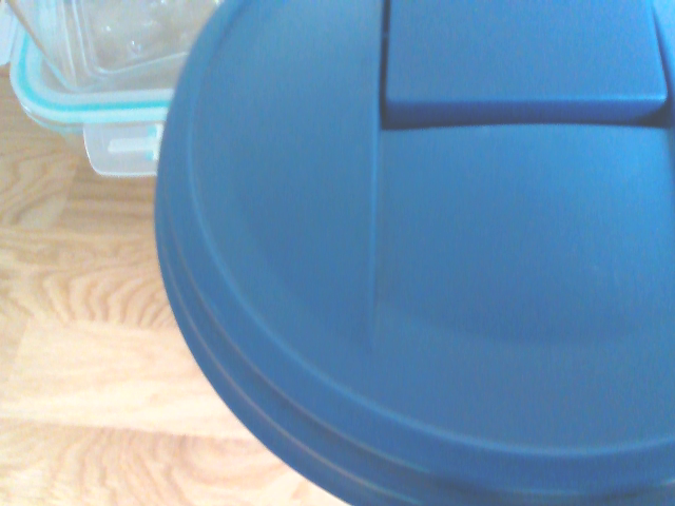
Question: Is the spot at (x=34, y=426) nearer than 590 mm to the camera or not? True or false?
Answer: true

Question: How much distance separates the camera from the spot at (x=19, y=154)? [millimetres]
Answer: approx. 360 mm

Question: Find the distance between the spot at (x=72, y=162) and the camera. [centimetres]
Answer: approx. 35.8 cm

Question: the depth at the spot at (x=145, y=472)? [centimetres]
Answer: approx. 28.8 cm

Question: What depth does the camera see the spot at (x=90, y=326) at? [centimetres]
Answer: approx. 31.7 cm

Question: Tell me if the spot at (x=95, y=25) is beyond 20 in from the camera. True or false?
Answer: false

